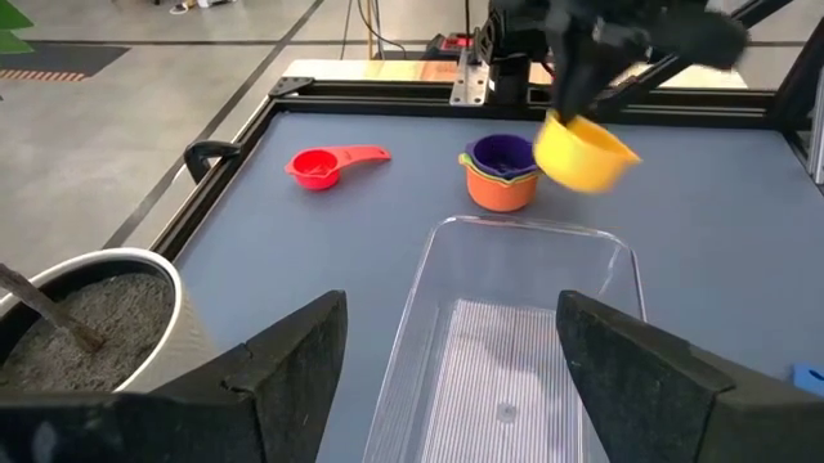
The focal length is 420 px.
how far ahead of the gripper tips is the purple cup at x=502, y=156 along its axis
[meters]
0.377 meters

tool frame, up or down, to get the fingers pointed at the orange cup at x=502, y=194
down

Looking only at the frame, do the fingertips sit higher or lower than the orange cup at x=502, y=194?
lower

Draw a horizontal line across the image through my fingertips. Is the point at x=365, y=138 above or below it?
above

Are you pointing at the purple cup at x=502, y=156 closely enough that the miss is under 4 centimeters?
no

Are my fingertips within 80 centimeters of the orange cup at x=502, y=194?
yes

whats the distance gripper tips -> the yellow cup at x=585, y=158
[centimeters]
22.8 centimeters

